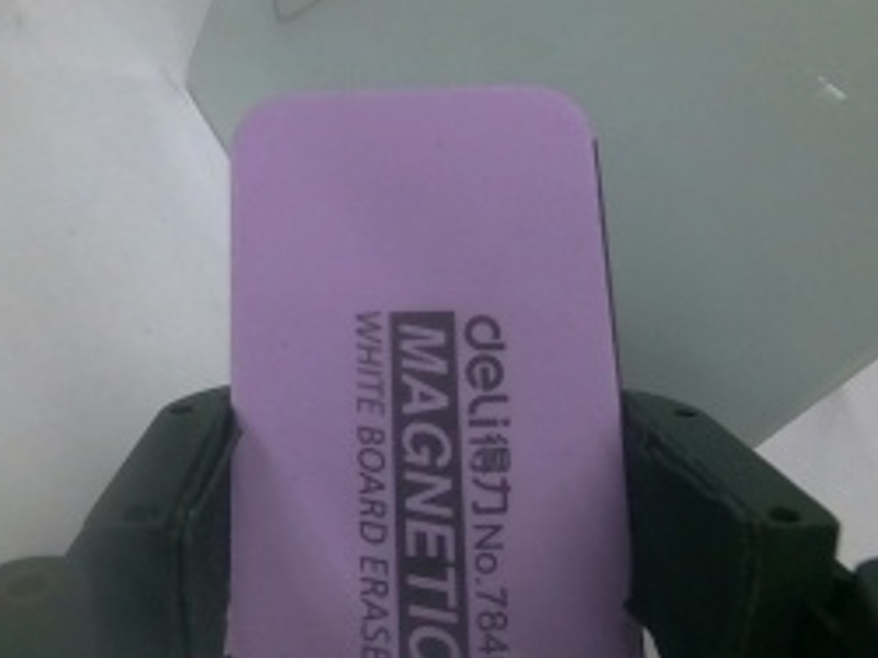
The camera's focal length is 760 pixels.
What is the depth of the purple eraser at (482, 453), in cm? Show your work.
True size ≈ 4.2 cm
Opposite edges: (239, 453), (620, 453)
Size in pixels = 620 - 239 = 381 px
Distance from the camera = focal length · true size / size in pixels = 760 · 4.2 / 381 = 8.4 cm
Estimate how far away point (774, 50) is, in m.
0.127
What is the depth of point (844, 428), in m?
0.229
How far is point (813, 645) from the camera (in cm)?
6.6
